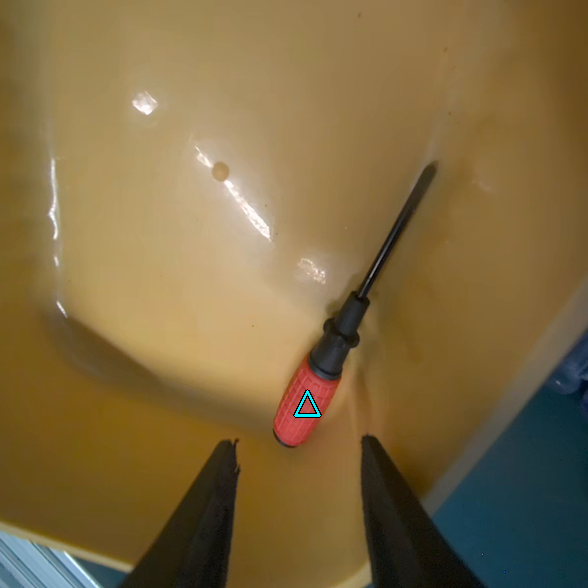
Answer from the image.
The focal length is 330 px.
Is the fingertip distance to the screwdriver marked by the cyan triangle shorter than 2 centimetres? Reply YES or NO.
NO.

